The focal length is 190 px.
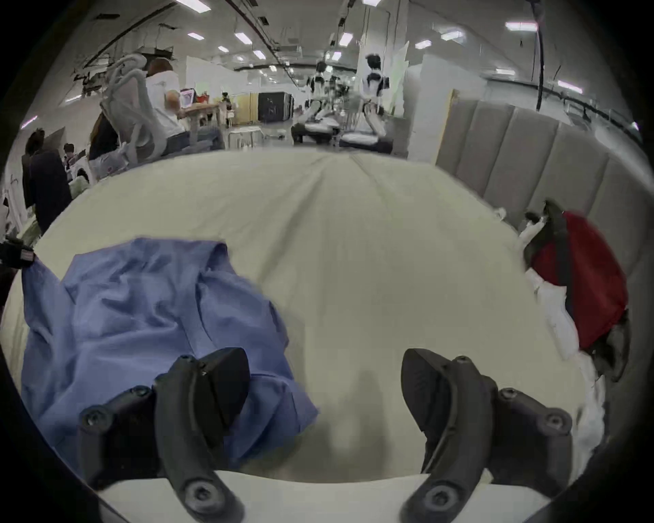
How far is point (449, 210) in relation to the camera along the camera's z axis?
34.0 cm

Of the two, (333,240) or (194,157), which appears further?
(194,157)

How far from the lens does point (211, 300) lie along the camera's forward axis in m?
0.14

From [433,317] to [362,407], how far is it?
10.5 centimetres

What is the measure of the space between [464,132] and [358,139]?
6.521ft

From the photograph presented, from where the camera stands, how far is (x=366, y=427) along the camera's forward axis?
0.09m

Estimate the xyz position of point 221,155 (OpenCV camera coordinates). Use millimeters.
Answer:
(-369, -370, 545)

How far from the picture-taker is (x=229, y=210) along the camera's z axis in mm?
269

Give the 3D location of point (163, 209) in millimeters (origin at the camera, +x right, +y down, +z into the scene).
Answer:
(-306, -98, 268)

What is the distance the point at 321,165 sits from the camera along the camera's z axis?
45.9 centimetres

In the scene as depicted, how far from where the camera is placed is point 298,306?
16.1 cm

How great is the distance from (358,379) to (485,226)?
0.40 meters

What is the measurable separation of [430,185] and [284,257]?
1.493 feet

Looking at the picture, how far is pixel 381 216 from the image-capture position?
0.943ft

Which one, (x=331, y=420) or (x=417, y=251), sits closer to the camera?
(x=331, y=420)

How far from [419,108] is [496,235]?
257.7 cm

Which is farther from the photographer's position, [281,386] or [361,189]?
[361,189]

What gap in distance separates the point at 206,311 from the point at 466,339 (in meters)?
0.23

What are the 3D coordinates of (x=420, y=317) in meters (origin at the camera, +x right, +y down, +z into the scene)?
(0.085, 0.051, 0.160)

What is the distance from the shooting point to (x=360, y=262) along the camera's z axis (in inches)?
8.15

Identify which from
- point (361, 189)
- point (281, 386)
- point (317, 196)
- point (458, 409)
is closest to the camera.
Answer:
point (458, 409)

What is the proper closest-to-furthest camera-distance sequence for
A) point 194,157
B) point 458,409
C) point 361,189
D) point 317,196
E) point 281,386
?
point 458,409 → point 281,386 → point 317,196 → point 361,189 → point 194,157

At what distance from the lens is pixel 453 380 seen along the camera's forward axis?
0.243 feet
